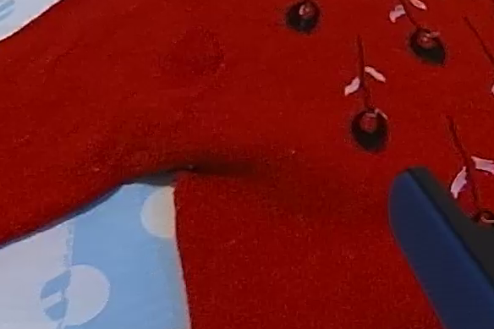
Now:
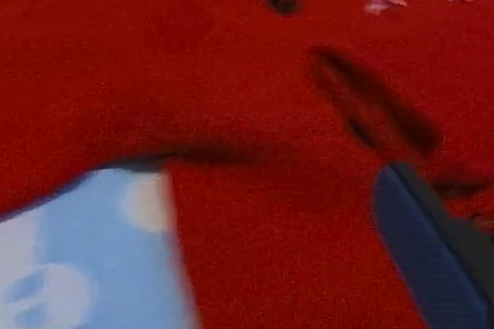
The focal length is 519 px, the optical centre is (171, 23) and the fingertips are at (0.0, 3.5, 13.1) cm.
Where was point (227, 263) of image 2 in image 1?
[224, 264]
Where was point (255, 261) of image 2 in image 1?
[251, 262]
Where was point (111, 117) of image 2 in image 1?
[132, 139]
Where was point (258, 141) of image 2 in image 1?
[271, 153]
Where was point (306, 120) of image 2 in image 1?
[322, 130]
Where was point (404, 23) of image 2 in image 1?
[426, 26]
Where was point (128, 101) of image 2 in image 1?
[148, 124]
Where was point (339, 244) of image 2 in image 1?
[348, 247]
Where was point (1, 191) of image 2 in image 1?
[35, 208]
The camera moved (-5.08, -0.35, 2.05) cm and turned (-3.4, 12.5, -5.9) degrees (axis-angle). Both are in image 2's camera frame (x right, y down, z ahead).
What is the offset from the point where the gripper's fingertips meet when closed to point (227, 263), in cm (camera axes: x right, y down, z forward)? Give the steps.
Match in image 1: (224, 264)
Lens distortion: large, but it mostly cancels out here
Without the rotation = (224, 264) rotated by (3.4, -12.5, 5.9) degrees = (87, 227)
Disparity in x = 87 - 227 = -140 px
Pixels from centre = 87 - 171 = -84 px
Depth = (focal length · move right - pixels from centre · move ahead) / disparity = (519 · (-5.08) - (-84) · 2.05) / (-140) = (-2636.52 - (-172.2)) / (-140) = -2464.32 / (-140) = 17.6 cm
Right of the camera ≈ 2.1 cm
Down from the camera ≈ 8.8 cm
Offset = (right, down, depth) - fingertips = (2.1, 8.8, 17.6) - (0.0, 3.5, 13.1) = (2.1, 5.3, 4.5) cm
Is that point where the fingertips would close? no
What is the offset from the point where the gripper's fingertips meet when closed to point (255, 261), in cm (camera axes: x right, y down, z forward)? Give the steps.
Match in image 1: (251, 262)
Lens distortion: large, but it mostly cancels out here
Without the rotation = (251, 262) rotated by (3.4, -12.5, 5.9) degrees = (114, 226)
Disparity in x = 114 - 255 = -141 px
Pixels from centre = 114 - 171 = -57 px
Depth = (focal length · move right - pixels from centre · move ahead) / disparity = (519 · (-5.08) - (-57) · 2.05) / (-141) = (-2636.52 - (-116.85)) / (-141) = -2519.67 / (-141) = 17.9 cm
Right of the camera ≈ 3.2 cm
Down from the camera ≈ 9.0 cm
Offset = (right, down, depth) - fingertips = (3.2, 9.0, 17.9) - (0.0, 3.5, 13.1) = (3.2, 5.5, 4.8) cm
Is that point where the fingertips would close? no
